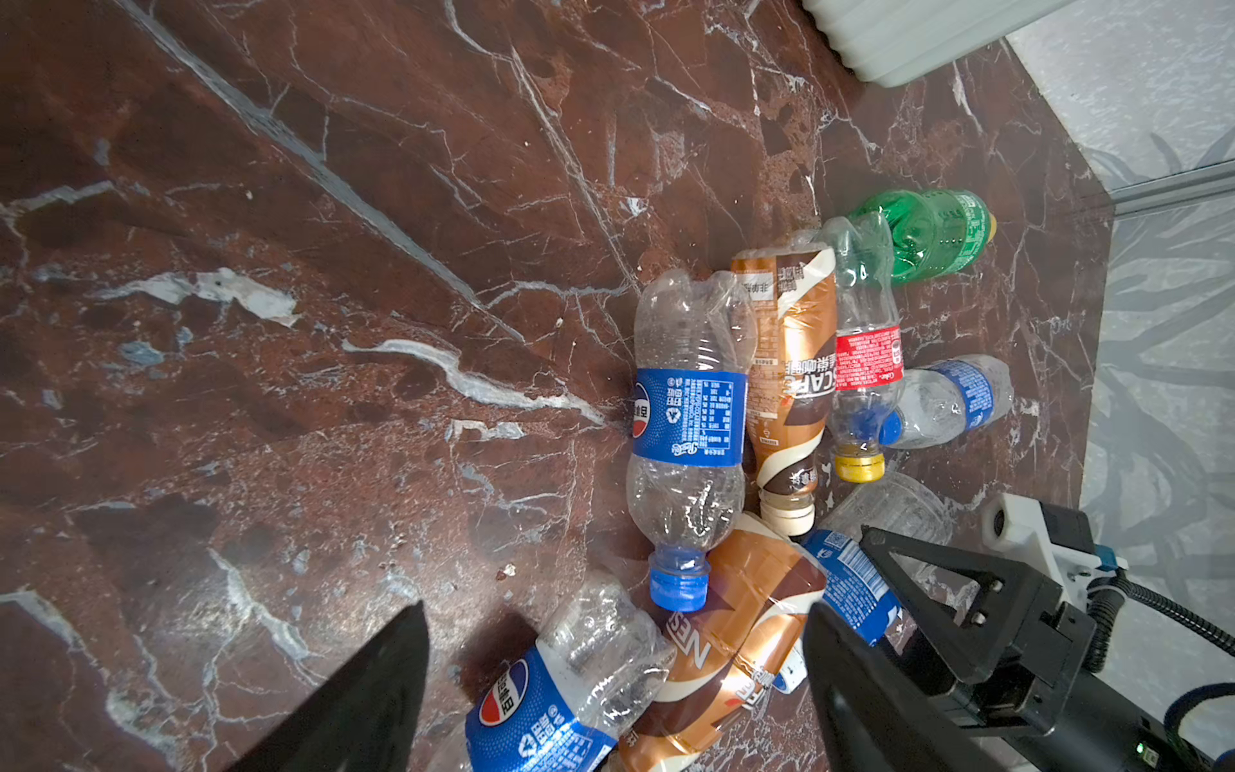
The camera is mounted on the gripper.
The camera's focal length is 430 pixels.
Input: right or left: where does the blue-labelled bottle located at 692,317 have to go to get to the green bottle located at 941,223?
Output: right
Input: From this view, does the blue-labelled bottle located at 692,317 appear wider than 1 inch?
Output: yes
